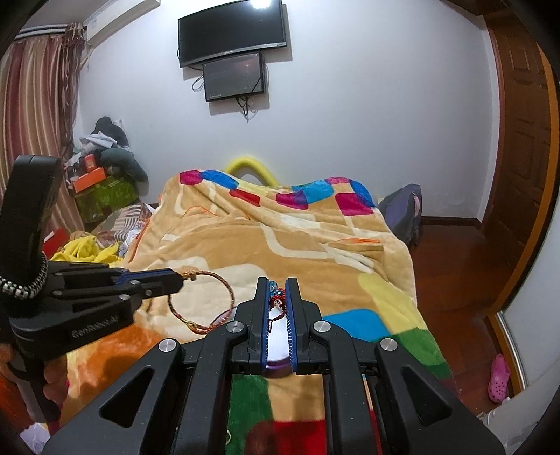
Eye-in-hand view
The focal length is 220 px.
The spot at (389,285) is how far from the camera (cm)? Maybe 30.8 cm.
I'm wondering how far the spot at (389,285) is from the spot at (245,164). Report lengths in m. The distance is about 1.299 m.
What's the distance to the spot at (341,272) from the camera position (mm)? That's 337 mm.
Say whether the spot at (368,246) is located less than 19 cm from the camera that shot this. no
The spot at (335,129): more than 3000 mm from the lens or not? no
